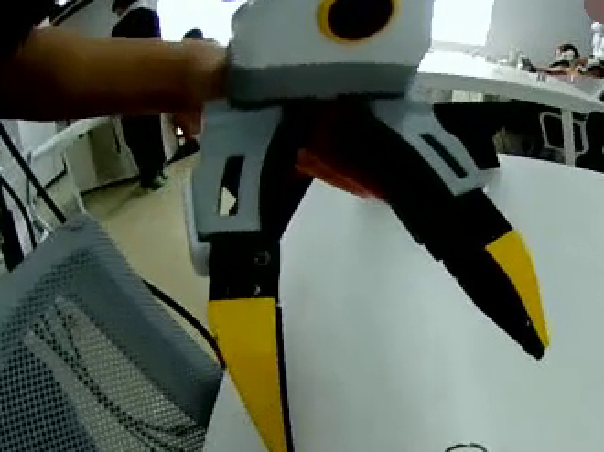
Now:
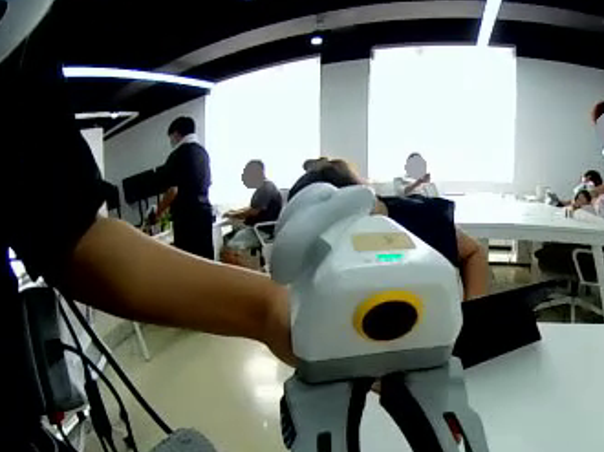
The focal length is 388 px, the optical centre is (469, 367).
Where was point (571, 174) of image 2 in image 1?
[549, 46]
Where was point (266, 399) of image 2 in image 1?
hidden
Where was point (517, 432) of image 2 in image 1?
hidden
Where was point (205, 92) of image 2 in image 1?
out of view
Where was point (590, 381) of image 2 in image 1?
[552, 211]
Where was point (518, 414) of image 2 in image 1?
hidden
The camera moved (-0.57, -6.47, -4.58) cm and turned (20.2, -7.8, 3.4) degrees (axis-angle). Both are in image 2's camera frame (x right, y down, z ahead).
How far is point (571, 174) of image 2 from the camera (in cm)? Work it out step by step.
In image 1: (549, 46)
Lens distortion: too large to triangulate
Depth by eye ≈ 396.5 cm
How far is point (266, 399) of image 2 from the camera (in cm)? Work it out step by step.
In image 1: hidden, so can't triangulate
Depth by eye ≈ 190.9 cm
